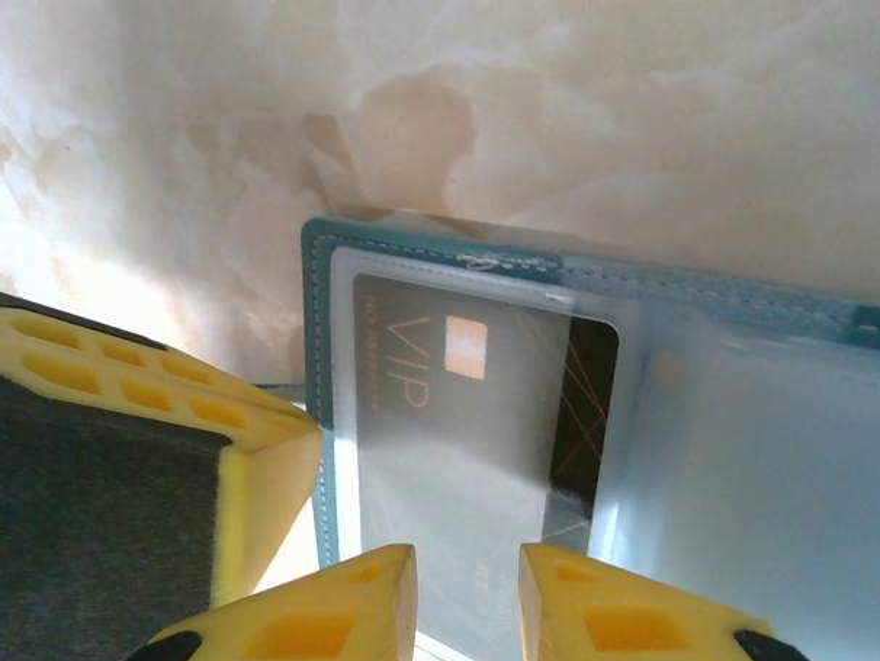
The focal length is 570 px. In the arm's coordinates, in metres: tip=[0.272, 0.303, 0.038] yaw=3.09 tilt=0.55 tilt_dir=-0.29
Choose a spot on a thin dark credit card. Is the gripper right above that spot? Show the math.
Thin dark credit card: pixel (482, 395)
Going straight down, the gripper lands at: (518, 513)
Error right in the image ≈ -0.008 m
Error up in the image ≈ 0.022 m
Image right, in the arm's axes = (cos(yaw), sin(yaw)) = (cos(3.09), sin(3.09)) = (-0.999, 0.052)
Image up, in the arm's axes = (-sin(yaw), cos(yaw)) = (-0.052, -0.999)
Move = error right · image right + error up · image up = -0.008 · (-0.999, 0.052) + 0.022 · (-0.052, -0.999) = (0.007, -0.022) m
Goal = tip + move = (0.272, 0.303) + (0.007, -0.022) = (0.279, 0.281) m
Length of the move = √(0.007² + (-0.022)²) = 0.023 m
Lined up (within 0.02 m)? 0.023 ≥ 0.02, so no
